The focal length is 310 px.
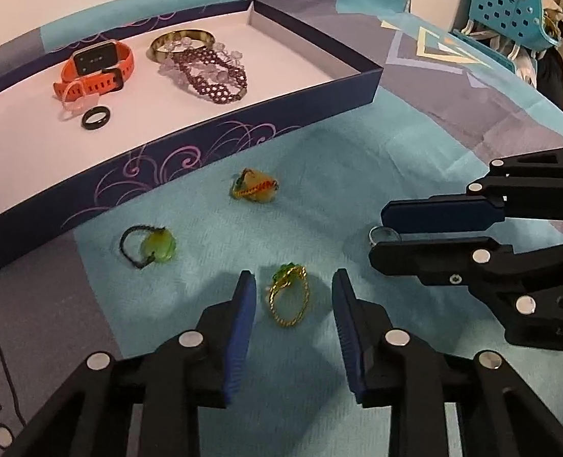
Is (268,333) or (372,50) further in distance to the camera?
(372,50)

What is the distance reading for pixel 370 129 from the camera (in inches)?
7.97

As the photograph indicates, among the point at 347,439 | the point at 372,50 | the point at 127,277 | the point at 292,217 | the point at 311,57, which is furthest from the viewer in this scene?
the point at 372,50

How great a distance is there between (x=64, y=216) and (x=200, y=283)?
7.6 centimetres

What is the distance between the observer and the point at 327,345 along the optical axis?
0.394 ft

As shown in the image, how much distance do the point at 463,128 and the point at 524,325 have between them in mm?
199

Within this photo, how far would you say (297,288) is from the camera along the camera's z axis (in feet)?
0.438

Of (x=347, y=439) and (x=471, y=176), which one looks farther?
(x=471, y=176)

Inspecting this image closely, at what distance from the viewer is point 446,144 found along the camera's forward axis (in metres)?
0.202

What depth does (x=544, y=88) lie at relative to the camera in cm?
71.1

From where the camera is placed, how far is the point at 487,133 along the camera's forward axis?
21.7 centimetres

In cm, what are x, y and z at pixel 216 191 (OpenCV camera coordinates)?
(-3.3, -1.9, 15.9)

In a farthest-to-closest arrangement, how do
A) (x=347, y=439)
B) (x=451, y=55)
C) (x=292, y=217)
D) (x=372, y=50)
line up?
1. (x=451, y=55)
2. (x=372, y=50)
3. (x=292, y=217)
4. (x=347, y=439)

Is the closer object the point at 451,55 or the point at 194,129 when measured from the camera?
the point at 194,129

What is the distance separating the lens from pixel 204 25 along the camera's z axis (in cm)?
26.1

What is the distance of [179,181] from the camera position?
0.526 ft

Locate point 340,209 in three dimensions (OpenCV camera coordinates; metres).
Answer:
(0.031, -0.010, 0.161)

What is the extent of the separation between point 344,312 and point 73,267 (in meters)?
0.122

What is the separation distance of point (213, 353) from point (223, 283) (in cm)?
5.5

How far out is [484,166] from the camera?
0.193 metres

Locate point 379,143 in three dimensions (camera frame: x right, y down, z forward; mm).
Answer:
(64, -55, 194)

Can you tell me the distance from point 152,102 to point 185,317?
154 millimetres

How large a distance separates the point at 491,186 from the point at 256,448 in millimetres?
150
